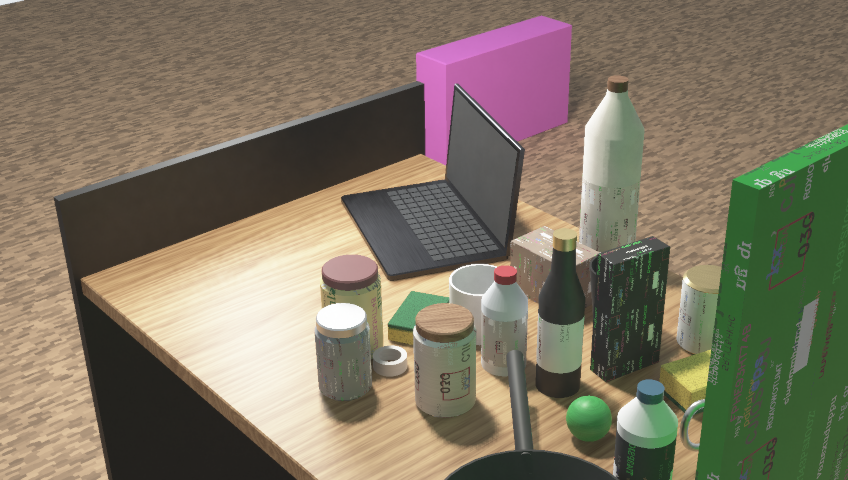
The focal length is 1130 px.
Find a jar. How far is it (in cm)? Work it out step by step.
Position in the image: (445, 360)
Opposite edges: (444, 303), (444, 417)
Apparent size = 417 - 303 = 114 px
True size ≈ 14.7 cm
Depth = focal length * true size / apparent size = 1130 * 14.7 / 114 = 145.7 cm
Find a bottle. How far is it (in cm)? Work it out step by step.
Position in the image: (503, 321)
Opposite edges: (504, 265), (504, 375)
Apparent size = 375 - 265 = 110 px
True size ≈ 15.5 cm
Depth = focal length * true size / apparent size = 1130 * 15.5 / 110 = 159.2 cm
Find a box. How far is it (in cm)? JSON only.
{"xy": [629, 307], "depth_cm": 148.9}
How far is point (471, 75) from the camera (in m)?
3.642
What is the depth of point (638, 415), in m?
1.272
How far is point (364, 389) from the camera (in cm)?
150.2
